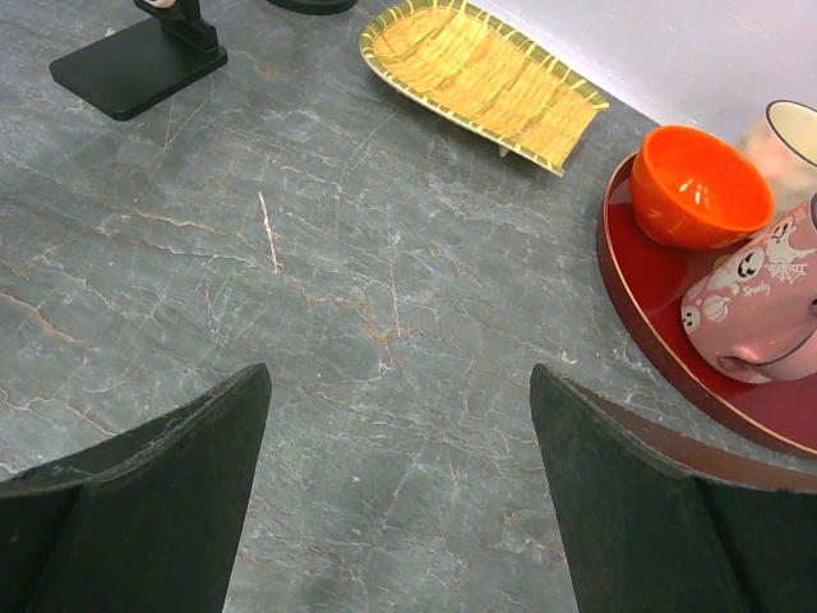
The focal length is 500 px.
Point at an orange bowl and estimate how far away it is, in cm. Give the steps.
Pixel: (702, 197)
Endpoints: (631, 187), (769, 187)
Span in the image = 769 − 631 = 138 px
True span ≈ 11.2 cm
Depth = focal length × true span / span in the image = 500 × 11.2 / 138 = 40.6 cm
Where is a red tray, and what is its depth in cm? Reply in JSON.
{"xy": [647, 275], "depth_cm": 39.3}
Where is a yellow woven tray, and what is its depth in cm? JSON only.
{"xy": [447, 54], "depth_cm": 47.6}
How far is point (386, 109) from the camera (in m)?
0.430
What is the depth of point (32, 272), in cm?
28.3
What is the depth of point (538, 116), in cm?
44.5
